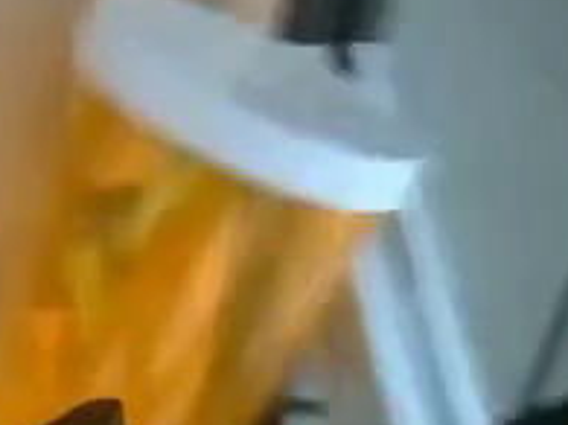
Say the depth of the white cap at [240, 94].
about 12.7 cm
Estimate how far from the lens point [173, 263] is.
about 13.1 cm
Camera-to-point [222, 344] range?
about 13.6 cm
what depth is point [62, 10] at
about 14.1 cm
Give me the range from the camera to point [176, 292].
about 13.2 cm
I need the actual distance from point [199, 353] to the white cap at [240, 94], not the on-screen one.
about 3.7 cm
depth from camera for point [243, 257]
about 13.1 cm
